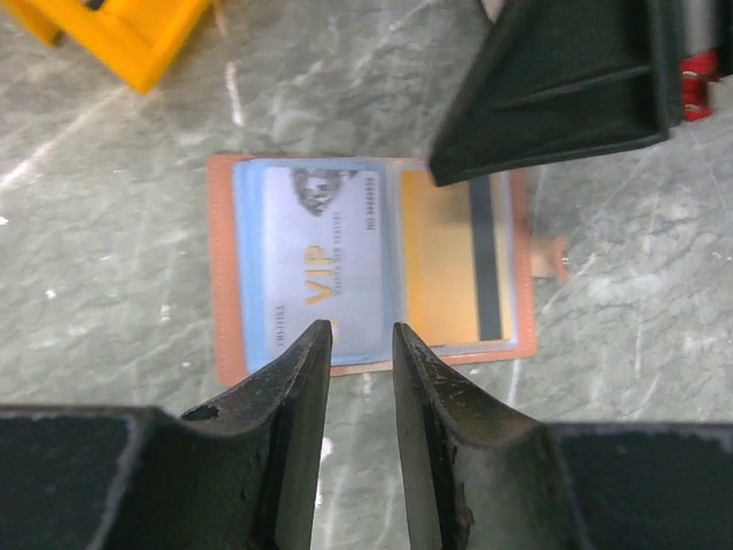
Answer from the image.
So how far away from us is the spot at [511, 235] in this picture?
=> 23.5 centimeters
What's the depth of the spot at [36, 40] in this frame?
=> 19.4 centimeters
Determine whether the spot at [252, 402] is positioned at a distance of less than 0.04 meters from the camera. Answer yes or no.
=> no
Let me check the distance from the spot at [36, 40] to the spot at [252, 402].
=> 20.8 centimeters
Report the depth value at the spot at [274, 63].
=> 21.6 centimeters
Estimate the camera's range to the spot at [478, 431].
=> 7.1 centimeters
